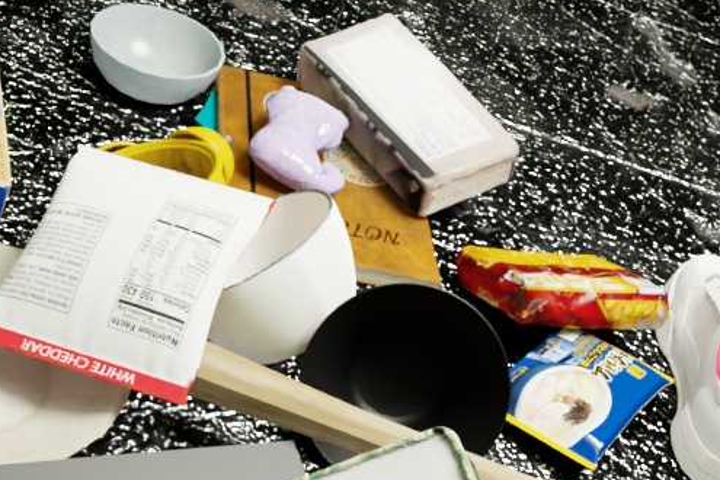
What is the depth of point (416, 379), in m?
0.778
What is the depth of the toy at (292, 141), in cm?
99.0
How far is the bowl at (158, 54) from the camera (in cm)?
104.5
